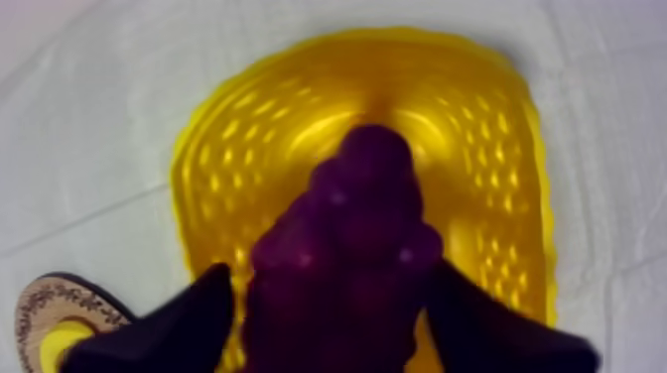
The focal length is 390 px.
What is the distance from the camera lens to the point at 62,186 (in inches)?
12.16

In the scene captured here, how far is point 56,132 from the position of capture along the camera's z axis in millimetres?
306

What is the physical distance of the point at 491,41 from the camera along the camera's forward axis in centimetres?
25.1

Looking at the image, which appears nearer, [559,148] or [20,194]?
[559,148]

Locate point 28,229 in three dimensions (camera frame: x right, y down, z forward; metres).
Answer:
(-0.352, 0.046, 0.322)

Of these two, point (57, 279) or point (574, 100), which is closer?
point (574, 100)

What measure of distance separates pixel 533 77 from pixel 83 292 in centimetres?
43.3

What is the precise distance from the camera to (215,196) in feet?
0.64

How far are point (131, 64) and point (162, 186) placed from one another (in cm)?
11.3

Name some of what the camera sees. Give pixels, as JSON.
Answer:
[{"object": "grapes", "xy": [347, 248]}]

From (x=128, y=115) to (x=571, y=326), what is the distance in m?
0.41

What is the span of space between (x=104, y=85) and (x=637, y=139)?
1.499ft

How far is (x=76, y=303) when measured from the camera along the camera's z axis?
305 mm

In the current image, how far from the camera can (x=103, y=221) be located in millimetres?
303

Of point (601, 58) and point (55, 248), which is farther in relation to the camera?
point (55, 248)

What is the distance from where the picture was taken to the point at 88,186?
0.30m

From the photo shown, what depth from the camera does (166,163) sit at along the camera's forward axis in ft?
0.95

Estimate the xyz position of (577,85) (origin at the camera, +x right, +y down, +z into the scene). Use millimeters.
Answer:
(174, -77, 244)
